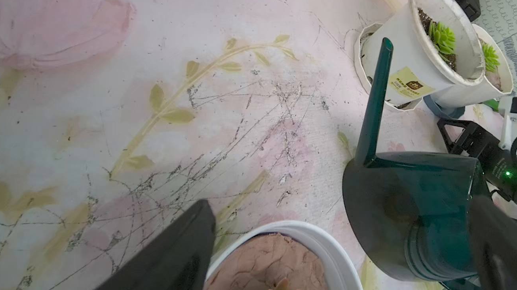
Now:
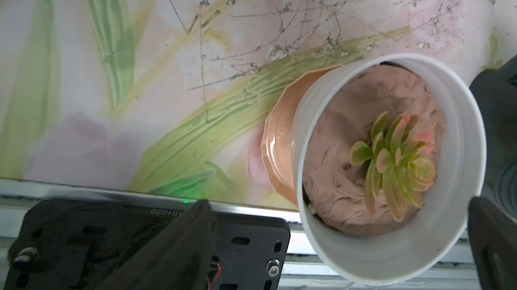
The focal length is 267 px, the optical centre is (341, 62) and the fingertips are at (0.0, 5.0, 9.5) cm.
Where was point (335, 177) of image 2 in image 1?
out of view
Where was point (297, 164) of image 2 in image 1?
out of view
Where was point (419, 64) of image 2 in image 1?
[275, 227]
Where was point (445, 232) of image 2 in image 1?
out of view
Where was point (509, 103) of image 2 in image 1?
[380, 183]
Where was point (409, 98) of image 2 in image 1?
[274, 262]
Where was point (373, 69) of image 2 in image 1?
[226, 262]
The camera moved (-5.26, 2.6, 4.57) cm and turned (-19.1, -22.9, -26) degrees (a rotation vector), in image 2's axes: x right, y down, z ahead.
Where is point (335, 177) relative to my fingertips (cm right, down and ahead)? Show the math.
Same point in image 1: out of view, so can't triangulate
Depth by eye ≈ 17.9 cm
Right of the camera ≈ -0.4 cm
Down from the camera ≈ 7.3 cm
Offset = (right, down, depth) − fingertips = (-0.4, 7.3, 17.9) − (0.0, 5.0, 9.5) = (-0.4, 2.3, 8.4) cm
Between the fingers? no
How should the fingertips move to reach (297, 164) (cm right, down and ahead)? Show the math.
Same point in image 1: out of view, so can't triangulate
Depth by eye ≈ 14.3 cm
Right of the camera ≈ -2.4 cm
Down from the camera ≈ 5.1 cm
Offset = (right, down, depth) − fingertips = (-2.4, 5.1, 14.3) − (0.0, 5.0, 9.5) = (-2.4, 0.1, 4.8) cm
Between the fingers? no
